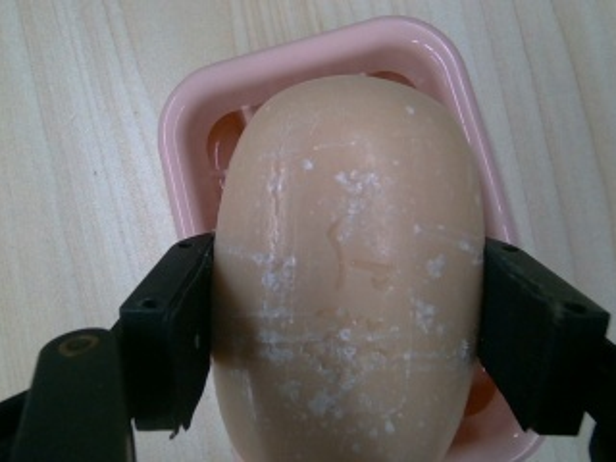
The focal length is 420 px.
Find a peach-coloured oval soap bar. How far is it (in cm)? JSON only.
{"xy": [349, 233], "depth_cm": 7.2}
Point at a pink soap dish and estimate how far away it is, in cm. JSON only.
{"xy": [391, 49], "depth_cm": 11.0}
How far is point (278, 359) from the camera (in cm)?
7.4
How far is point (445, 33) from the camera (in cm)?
14.1
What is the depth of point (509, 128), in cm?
13.9
